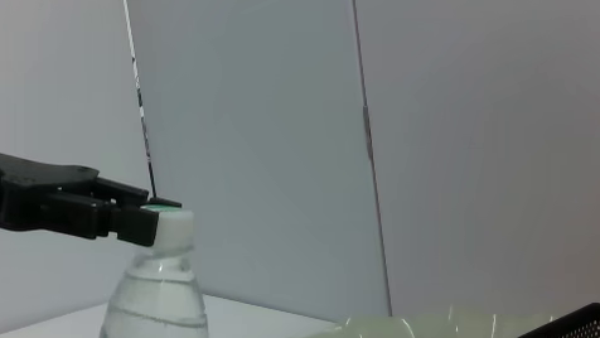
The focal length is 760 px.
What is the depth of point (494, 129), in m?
0.570
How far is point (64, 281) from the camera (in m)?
0.929
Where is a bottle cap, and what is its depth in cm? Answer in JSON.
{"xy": [175, 222], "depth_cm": 39.8}
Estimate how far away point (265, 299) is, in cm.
83.8
